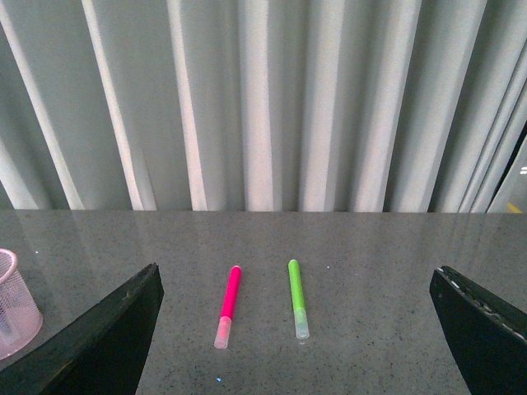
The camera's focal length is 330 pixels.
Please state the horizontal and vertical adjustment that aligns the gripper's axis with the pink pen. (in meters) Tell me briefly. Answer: Approximately 0.055 metres left and 0.265 metres down.
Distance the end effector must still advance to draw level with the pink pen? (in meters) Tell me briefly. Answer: Around 0.235 metres forward.
